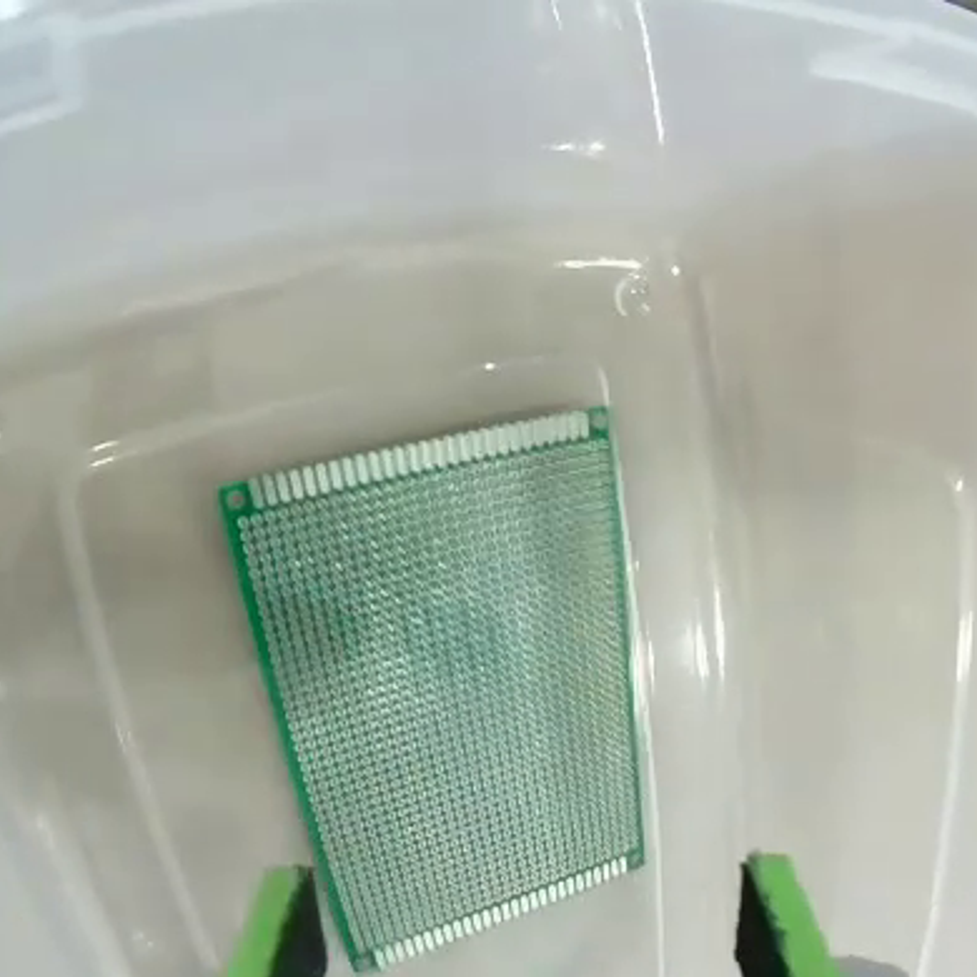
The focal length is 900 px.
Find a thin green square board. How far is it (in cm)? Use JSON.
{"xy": [437, 582], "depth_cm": 18.2}
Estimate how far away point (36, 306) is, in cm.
13.3
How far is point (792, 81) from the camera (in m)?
0.184
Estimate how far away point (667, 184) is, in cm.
17.6
